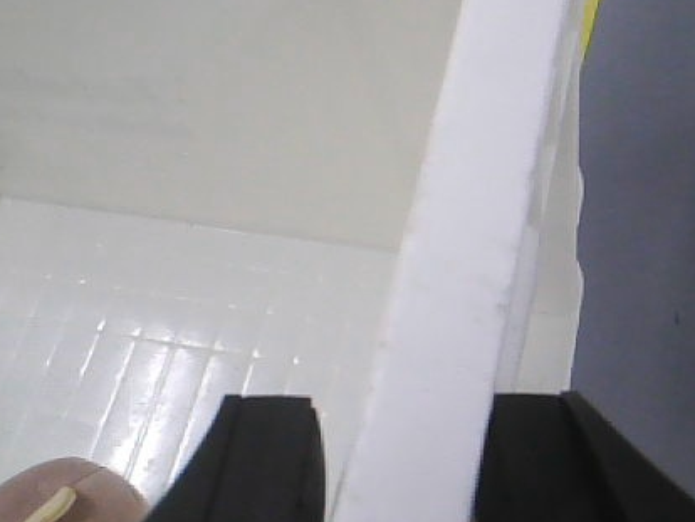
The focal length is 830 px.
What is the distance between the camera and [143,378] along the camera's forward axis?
1.174 feet

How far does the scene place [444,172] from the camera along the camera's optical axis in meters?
0.116

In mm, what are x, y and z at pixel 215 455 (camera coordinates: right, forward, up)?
(-15, 96, -22)

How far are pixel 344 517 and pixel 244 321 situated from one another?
0.883 ft

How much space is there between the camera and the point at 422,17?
0.727 feet

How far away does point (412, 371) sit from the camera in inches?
4.06

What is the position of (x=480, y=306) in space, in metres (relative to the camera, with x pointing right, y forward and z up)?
(0.018, 0.110, -0.006)

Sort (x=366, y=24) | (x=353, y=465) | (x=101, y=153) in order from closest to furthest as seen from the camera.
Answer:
(x=353, y=465) → (x=366, y=24) → (x=101, y=153)

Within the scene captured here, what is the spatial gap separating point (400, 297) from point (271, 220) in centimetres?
24.5

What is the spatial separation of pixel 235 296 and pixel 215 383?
0.039 m

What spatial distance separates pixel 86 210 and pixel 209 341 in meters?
0.094

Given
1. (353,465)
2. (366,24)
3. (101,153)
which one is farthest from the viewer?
(101,153)

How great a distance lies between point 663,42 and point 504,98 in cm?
151.8

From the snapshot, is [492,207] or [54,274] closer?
[492,207]

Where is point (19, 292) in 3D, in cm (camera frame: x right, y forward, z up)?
(-14.8, 39.1, -1.4)

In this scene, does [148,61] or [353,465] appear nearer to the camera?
[353,465]

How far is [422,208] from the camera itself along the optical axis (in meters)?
0.116

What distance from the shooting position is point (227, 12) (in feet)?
0.812

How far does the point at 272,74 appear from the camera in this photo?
263 millimetres

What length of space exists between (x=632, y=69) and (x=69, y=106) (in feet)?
4.395

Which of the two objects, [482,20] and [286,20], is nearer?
[482,20]

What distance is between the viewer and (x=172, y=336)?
0.364 meters

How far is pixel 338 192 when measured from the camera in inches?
12.21
